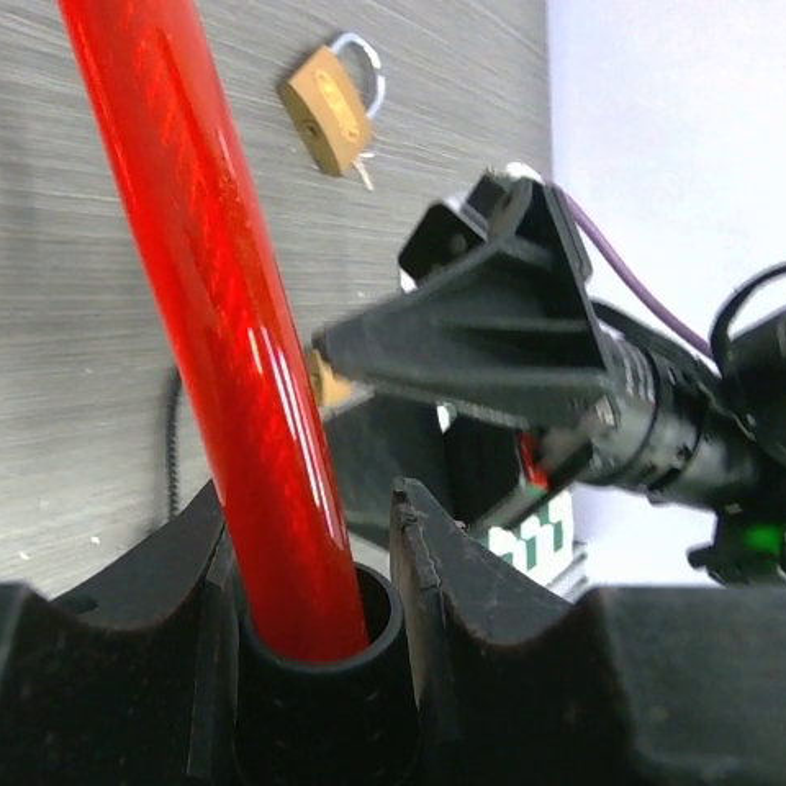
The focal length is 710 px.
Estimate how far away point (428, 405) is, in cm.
27.8
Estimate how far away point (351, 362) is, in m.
0.179
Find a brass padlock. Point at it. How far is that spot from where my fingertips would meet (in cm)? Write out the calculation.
Where the fingertips would meet: at (335, 482), depth ≈ 14.9 cm
Brass padlock: at (328, 110), depth ≈ 44.2 cm
Forward = object depth - fingertip depth = 44.2 - 14.9 = 29.3 cm
Right of the fingertips ≈ -1.1 cm
Down from the fingertips ≈ -19.7 cm
Total distance = sqrt(forward^2 + right^2 + down^2) = sqrt(29.3^2 + (-1.1)^2 + (-19.7)^2) = 35.3 cm
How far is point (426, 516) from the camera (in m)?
0.115
